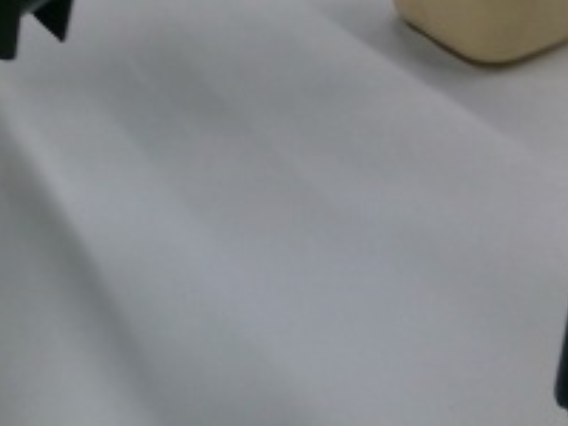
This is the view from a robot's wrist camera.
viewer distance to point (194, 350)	0.195 meters
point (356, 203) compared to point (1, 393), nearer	point (1, 393)
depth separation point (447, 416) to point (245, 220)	0.056 meters
